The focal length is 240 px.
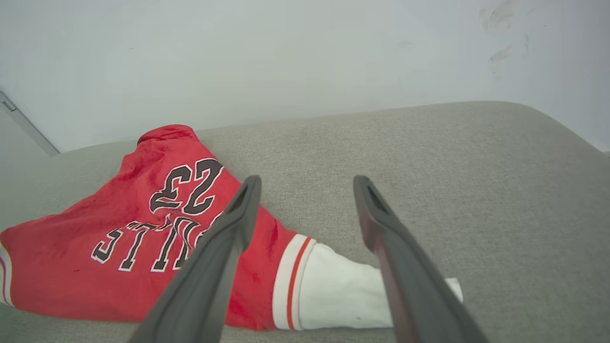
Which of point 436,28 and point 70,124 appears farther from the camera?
point 70,124

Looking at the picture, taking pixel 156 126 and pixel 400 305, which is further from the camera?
pixel 156 126

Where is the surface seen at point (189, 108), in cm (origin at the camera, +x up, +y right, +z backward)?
(17.1, -32.3, -65.6)

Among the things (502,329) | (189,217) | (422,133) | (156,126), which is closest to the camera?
(502,329)

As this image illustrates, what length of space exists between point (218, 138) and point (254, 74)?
0.233 metres

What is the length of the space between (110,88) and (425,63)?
2.743ft

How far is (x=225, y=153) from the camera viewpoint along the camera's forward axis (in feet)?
1.244

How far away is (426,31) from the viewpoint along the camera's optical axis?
1.609 feet

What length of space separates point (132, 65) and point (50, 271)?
0.566 m

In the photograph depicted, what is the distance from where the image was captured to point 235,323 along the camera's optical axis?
175 millimetres

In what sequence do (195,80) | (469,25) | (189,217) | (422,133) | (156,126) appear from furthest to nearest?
(156,126)
(195,80)
(469,25)
(422,133)
(189,217)

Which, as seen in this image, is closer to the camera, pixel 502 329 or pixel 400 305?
pixel 400 305

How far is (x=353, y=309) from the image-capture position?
0.154m

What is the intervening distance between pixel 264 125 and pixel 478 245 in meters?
0.383

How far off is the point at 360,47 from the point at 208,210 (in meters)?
0.480

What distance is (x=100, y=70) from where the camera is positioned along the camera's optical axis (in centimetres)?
60.8

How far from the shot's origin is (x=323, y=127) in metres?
0.405

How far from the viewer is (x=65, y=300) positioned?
19.8cm

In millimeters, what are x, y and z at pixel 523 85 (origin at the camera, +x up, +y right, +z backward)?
(200, 532, -535)

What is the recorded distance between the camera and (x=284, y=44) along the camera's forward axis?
0.532m

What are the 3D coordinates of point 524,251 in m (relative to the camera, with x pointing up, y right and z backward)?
(-0.072, 0.190, -0.190)

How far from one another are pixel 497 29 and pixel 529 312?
0.568 meters

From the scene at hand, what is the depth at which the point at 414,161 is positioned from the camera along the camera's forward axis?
0.292 metres
